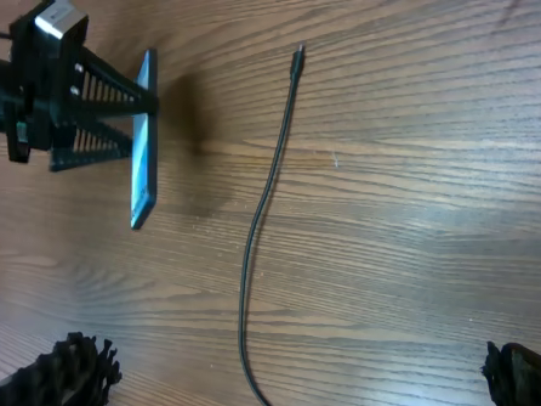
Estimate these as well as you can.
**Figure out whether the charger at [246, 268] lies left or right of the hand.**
Left

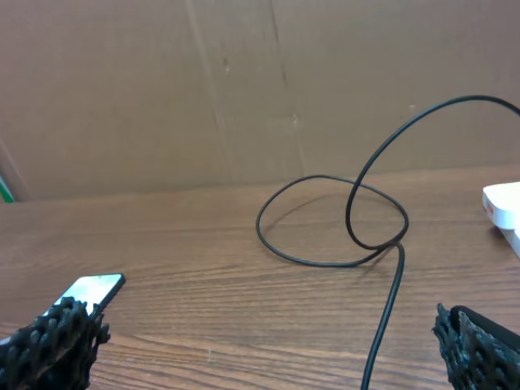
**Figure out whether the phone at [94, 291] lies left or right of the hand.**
Left

